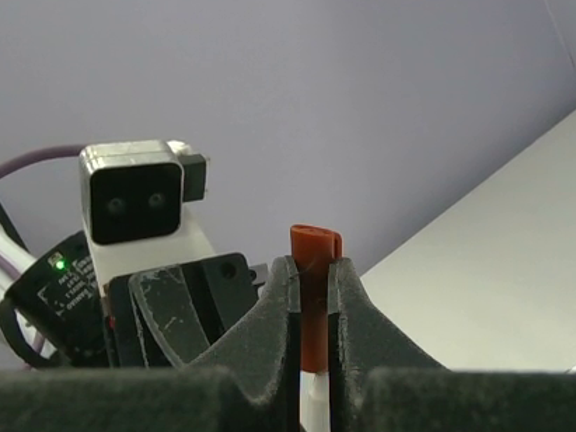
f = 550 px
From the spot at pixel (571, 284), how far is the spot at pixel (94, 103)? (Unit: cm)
60.5 cm
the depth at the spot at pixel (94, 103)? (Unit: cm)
71.6 cm
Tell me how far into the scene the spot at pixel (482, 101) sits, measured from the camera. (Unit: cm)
84.8 cm
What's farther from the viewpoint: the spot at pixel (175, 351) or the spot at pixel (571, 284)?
The spot at pixel (571, 284)
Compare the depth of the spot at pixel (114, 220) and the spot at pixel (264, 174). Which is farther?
The spot at pixel (264, 174)
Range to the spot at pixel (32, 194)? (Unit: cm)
72.3 cm
